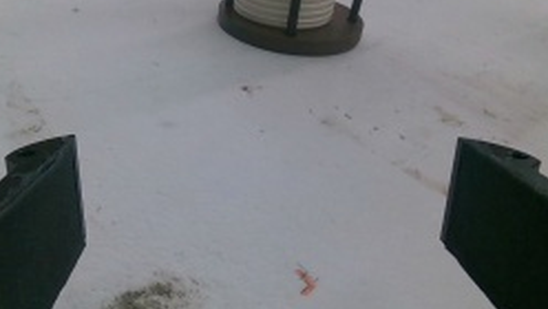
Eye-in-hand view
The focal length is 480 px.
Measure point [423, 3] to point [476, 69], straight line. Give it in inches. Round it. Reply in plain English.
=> The actual distance between point [423, 3] and point [476, 69] is close to 6 inches.
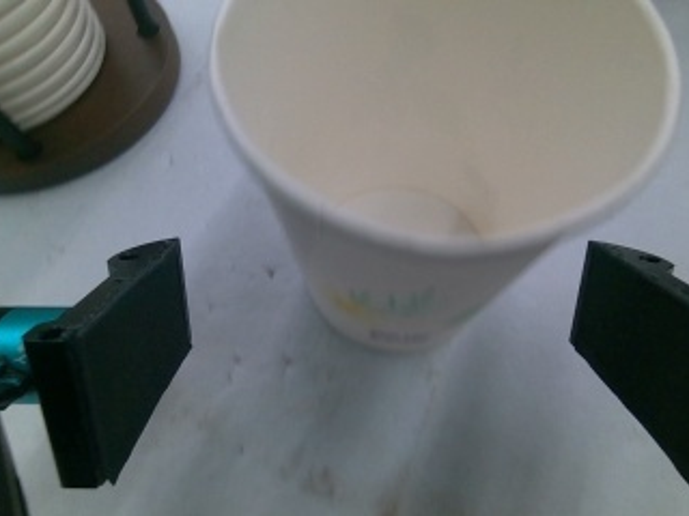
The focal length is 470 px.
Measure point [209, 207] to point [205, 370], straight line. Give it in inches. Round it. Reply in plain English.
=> The actual distance between point [209, 207] and point [205, 370] is close to 2 inches.
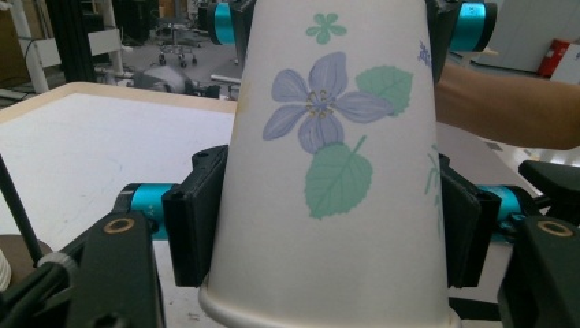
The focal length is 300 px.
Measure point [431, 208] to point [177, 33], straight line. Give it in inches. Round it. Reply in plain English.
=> The actual distance between point [431, 208] and point [177, 33] is close to 164 inches.
